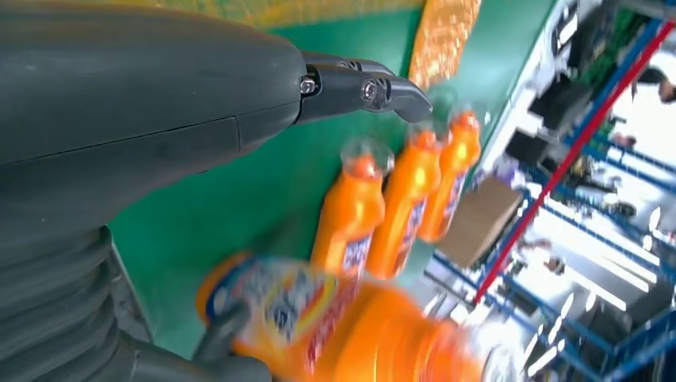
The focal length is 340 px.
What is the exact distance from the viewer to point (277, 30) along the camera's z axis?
0.24m
